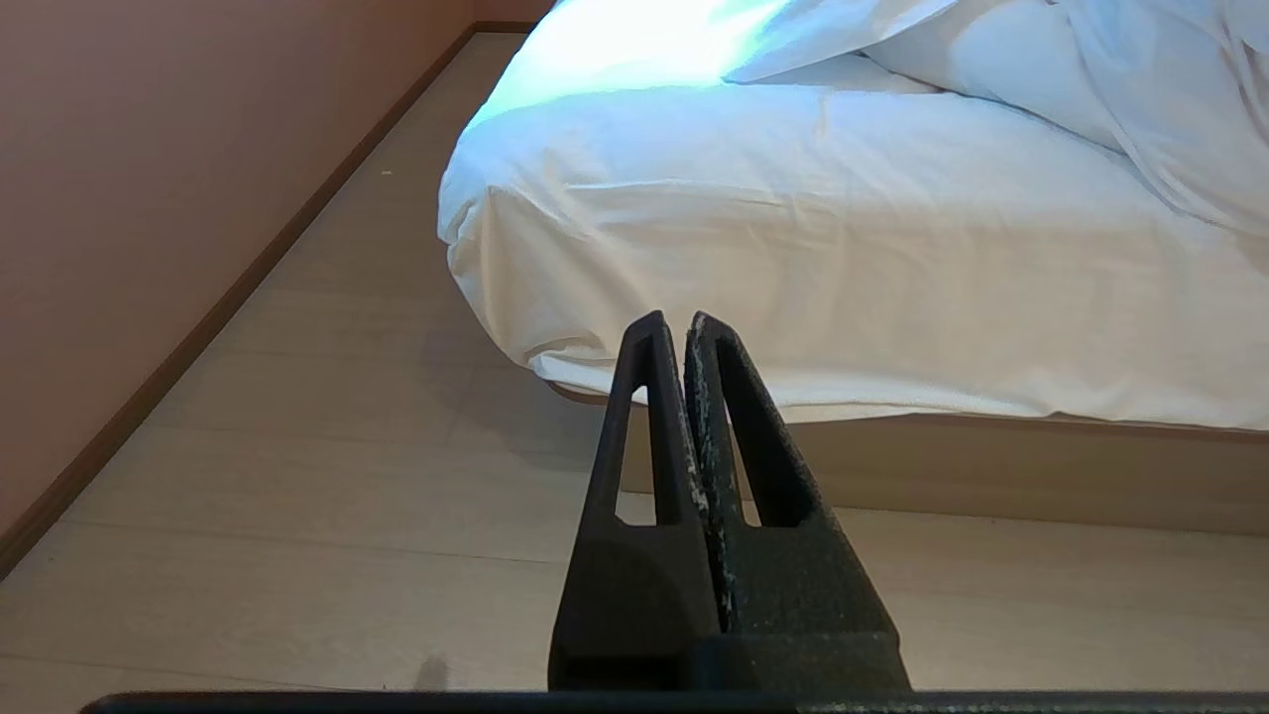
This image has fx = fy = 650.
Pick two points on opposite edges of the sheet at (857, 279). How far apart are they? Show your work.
Real size ≈ 38.6 cm
Edge pixels: (842, 418), (881, 73)
Size in pixels = sqrt((881 - 842)^2 + (418 - 73)^2) = 347 px
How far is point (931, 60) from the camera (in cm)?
68.2
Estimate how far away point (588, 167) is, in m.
0.636
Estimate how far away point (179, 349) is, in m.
1.205
